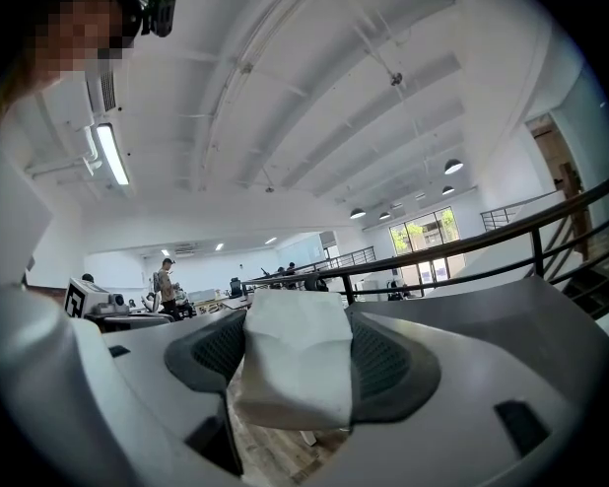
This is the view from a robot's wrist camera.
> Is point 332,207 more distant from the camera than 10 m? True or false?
False.
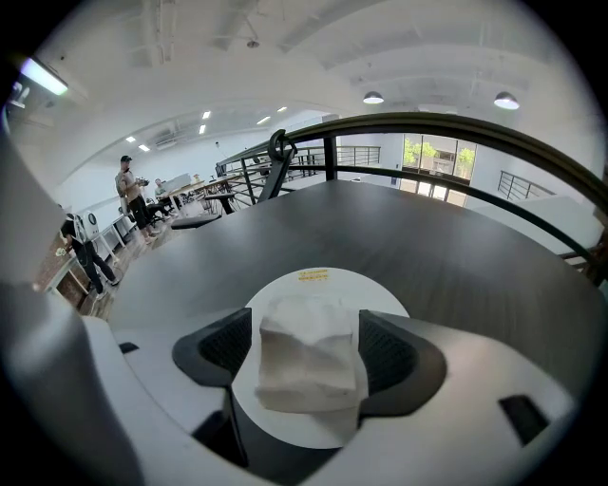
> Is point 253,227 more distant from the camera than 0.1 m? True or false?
True.
